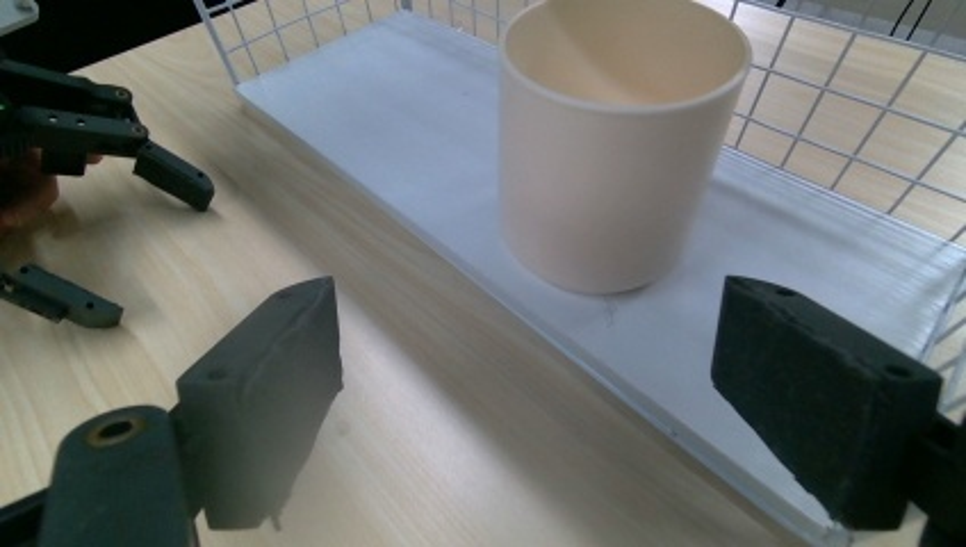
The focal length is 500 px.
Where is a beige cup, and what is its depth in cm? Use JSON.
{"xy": [620, 137], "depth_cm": 14.4}
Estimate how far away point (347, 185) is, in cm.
28.8
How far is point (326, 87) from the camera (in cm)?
32.9
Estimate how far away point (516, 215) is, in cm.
20.1
